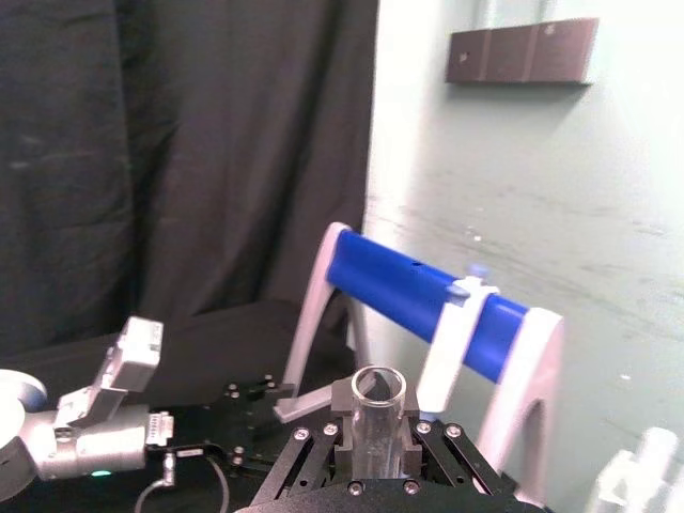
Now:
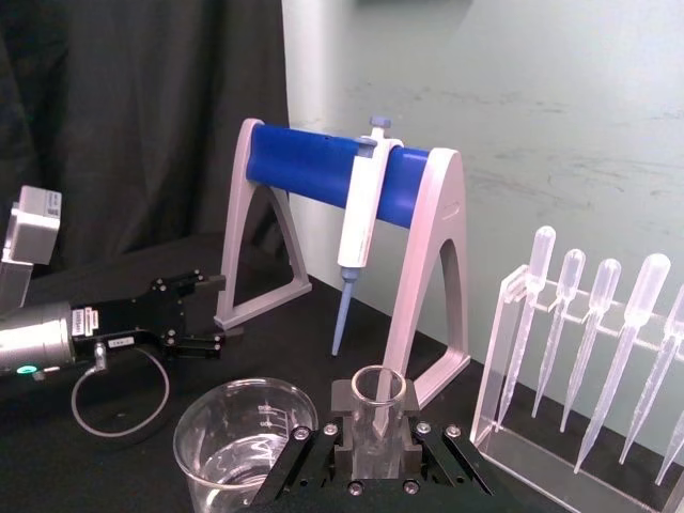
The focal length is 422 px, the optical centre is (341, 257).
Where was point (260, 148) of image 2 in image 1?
[344, 256]
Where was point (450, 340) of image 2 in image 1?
[524, 483]
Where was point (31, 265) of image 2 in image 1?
[125, 391]
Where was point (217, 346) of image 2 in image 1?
hidden
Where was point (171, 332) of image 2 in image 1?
[238, 449]
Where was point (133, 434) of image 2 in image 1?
out of view
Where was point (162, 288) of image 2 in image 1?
[235, 394]
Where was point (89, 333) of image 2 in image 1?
[162, 443]
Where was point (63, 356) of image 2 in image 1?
[135, 463]
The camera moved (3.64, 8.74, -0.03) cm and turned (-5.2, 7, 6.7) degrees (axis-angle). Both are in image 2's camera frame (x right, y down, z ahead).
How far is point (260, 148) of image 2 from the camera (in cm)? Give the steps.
Match in image 1: (344, 256)
Lens distortion: small
With the camera's turn undone = (344, 256) rotated by (5.2, -7, -6.7) degrees = (290, 220)
Parallax in y = 220 - 148 = 72 px
Pixels from centre = 220 - 257 = -37 px
Depth = (focal length × move down - pixels from centre × move ahead) / parallax = (422 × 8.74 - (-37) × (-0.03)) / 72 = (3688.28 - 1.11) / 72 = 3687.17 / 72 = 51.2 cm
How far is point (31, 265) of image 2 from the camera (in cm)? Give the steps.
Match in image 1: (125, 391)
Lens distortion: small
With the camera's turn undone = (125, 391) rotated by (5.2, -7, -6.7) degrees = (79, 386)
Parallax in y = 386 - 265 = 121 px
Pixels from centre = 386 - 257 = 129 px
Depth = (focal length × move down - pixels from centre × move ahead) / parallax = (422 × 8.74 - 129 × (-0.03)) / 121 = (3688.28 - (-3.87)) / 121 = 3692.15 / 121 = 30.5 cm
